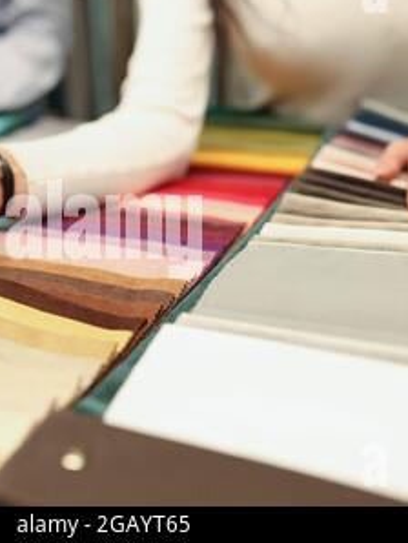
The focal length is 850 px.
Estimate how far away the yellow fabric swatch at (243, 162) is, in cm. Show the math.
Edge pixels: (192, 157), (306, 166)
Real span: about 11.8 cm
Span in pixels = sqrt((306 - 192)^2 + (166 - 157)^2) = 114 px
Depth = focal length * real span / span in pixels = 850 * 11.8 / 114 = 88.0 cm
